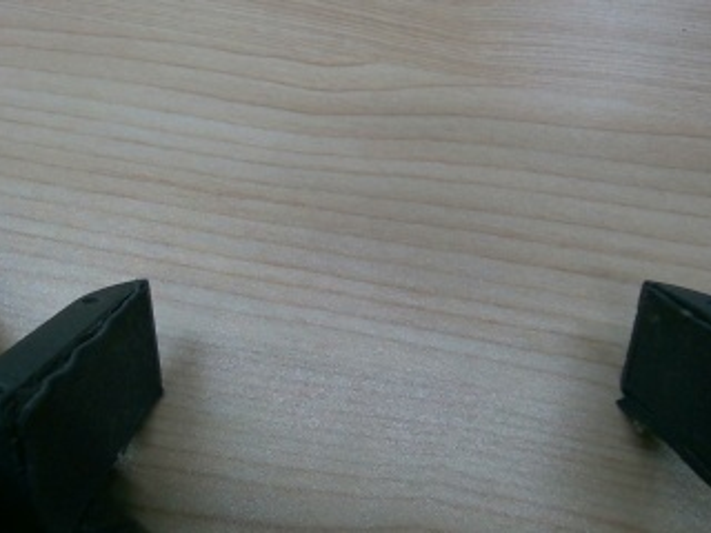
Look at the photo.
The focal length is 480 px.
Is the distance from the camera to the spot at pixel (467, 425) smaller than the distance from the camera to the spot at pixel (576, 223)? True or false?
true
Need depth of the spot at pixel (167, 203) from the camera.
114mm
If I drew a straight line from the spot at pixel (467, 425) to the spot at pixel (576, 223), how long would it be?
54mm
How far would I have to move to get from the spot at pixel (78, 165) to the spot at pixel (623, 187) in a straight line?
134mm
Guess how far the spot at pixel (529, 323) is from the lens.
101mm
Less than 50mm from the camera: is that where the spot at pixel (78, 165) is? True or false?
false
